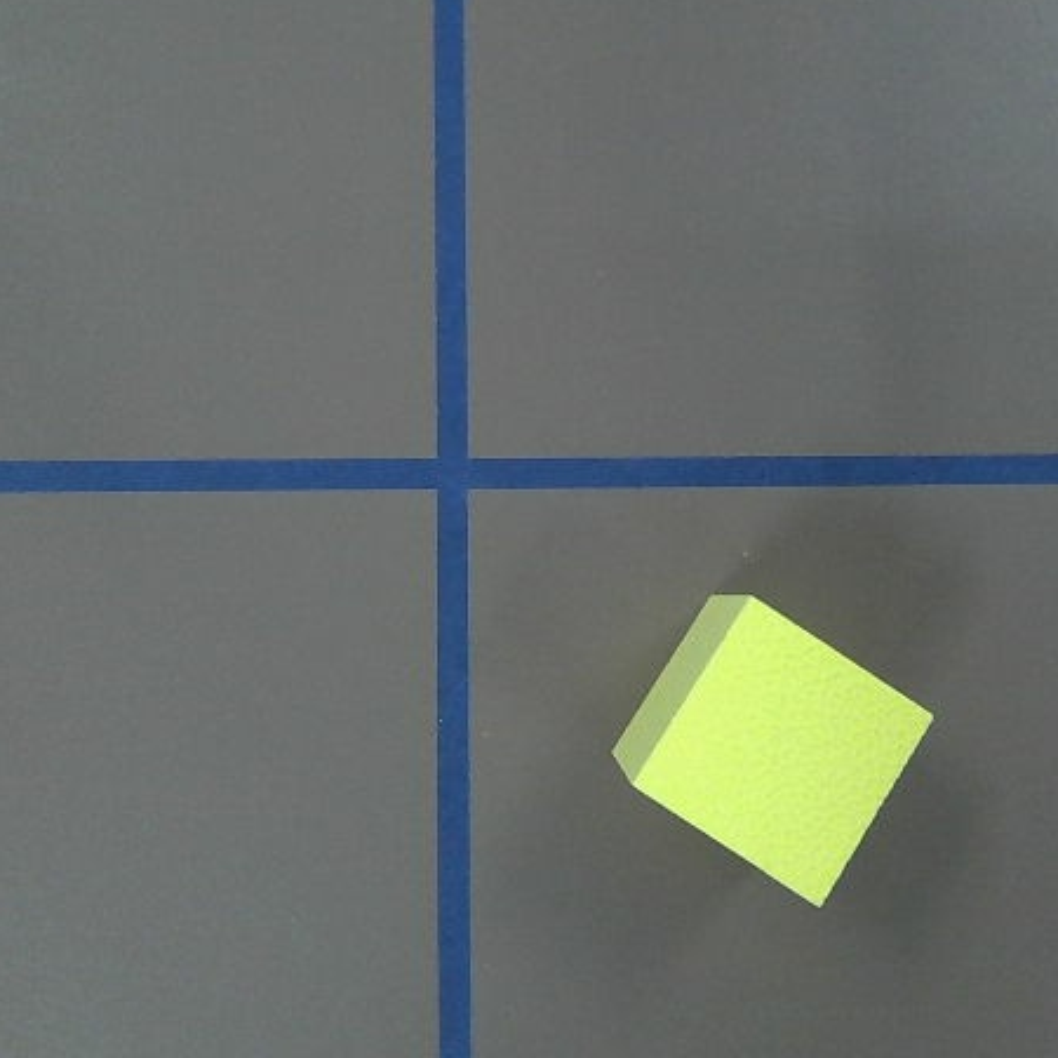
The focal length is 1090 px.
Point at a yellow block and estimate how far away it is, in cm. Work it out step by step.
Pixel: (767, 739)
Endpoints: (711, 834), (832, 649)
Apparent span = sqrt((832 - 711)^2 + (834 - 649)^2) = 221 px
True span: about 5.9 cm
Distance = focal length * true span / apparent span = 1090 * 5.9 / 221 = 29.1 cm
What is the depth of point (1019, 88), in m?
0.373
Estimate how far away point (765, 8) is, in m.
0.368
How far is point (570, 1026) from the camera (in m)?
0.347
